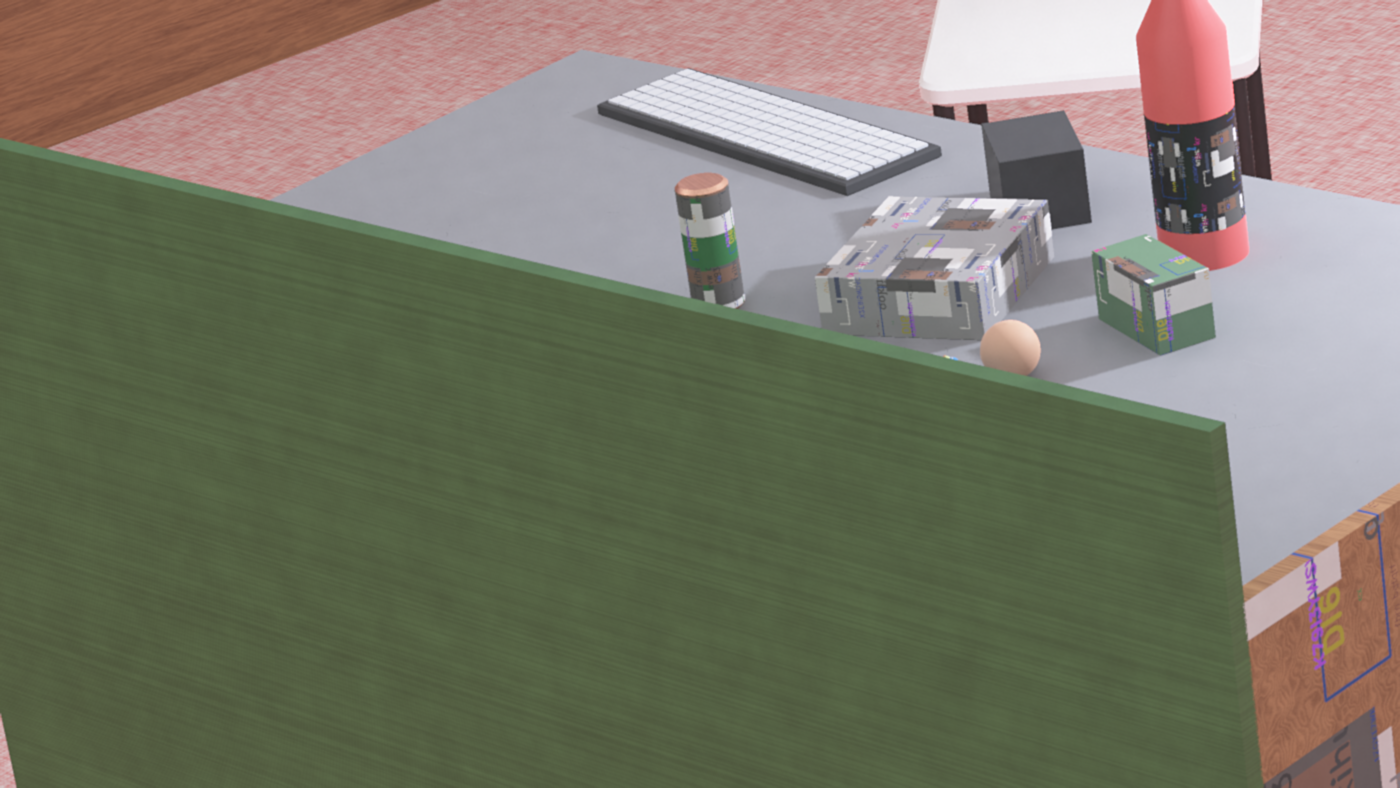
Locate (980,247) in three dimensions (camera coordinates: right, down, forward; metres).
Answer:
(0.271, -0.142, 4.880)

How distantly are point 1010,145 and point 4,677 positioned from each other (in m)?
1.196

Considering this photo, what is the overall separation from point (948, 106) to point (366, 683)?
1942mm

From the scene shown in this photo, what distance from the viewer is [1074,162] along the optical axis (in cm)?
503.6

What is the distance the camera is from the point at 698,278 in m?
4.962

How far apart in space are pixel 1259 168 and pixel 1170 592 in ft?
9.765

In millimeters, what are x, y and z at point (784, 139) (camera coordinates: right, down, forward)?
(90, -270, 5353)

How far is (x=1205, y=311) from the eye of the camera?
186.70 inches

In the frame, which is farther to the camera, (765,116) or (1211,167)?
(765,116)

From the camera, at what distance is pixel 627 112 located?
550.4 cm

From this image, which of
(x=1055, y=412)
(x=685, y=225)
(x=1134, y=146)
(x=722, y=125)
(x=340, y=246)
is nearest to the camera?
(x=1055, y=412)

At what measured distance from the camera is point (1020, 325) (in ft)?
15.459

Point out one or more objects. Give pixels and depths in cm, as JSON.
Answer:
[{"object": "ball", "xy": [1010, 347], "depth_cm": 469.7}]

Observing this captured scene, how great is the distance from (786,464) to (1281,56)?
11.920 feet

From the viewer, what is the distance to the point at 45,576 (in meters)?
5.155

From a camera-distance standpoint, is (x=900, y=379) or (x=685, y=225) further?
(x=685, y=225)

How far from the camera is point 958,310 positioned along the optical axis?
189.93 inches

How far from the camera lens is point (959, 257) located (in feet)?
15.959
